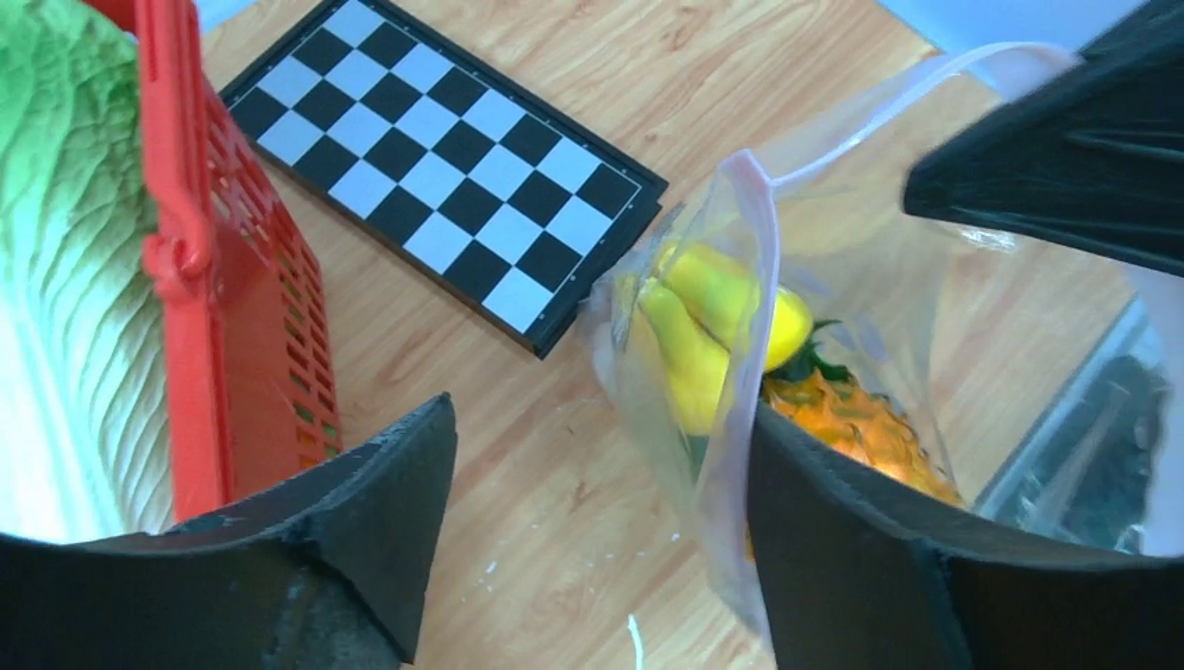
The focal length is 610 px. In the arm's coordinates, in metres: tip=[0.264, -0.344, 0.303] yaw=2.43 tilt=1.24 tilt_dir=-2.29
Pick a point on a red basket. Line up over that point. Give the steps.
Red basket: at (257, 426)
Going straight down, the gripper lands at: (590, 505)
Gap right in the picture ≈ -0.147 m
Gap up in the picture ≈ 0.019 m
Picture right, in the arm's axes = (cos(yaw), sin(yaw)) = (cos(2.43), sin(2.43)) = (-0.757, 0.653)
Picture up, in the arm's axes = (-sin(yaw), cos(yaw)) = (-0.653, -0.757)
Move = gap right × picture right + gap up × picture up = -0.147 × (-0.757, 0.653) + 0.019 × (-0.653, -0.757) = (0.099, -0.110) m
Goal = tip + move = (0.264, -0.344) + (0.099, -0.110) = (0.363, -0.454) m
Distance to move = √(0.099² + (-0.110)²) = 0.148 m
Lined up before the move (within 0.02 m)? 0.148 ≥ 0.02, so no
